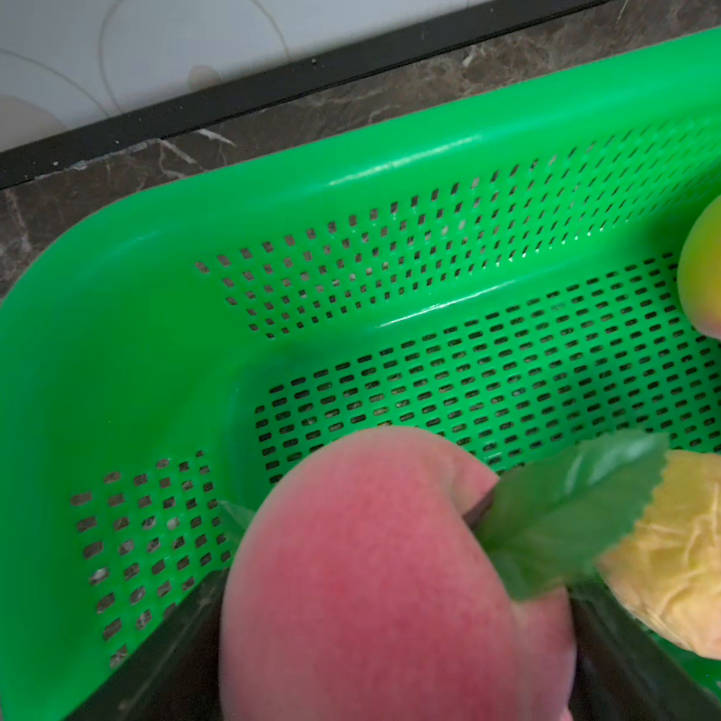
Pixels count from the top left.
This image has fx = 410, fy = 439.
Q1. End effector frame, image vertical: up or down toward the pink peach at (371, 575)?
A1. up

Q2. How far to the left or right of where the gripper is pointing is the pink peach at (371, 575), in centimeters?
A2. left 0.4

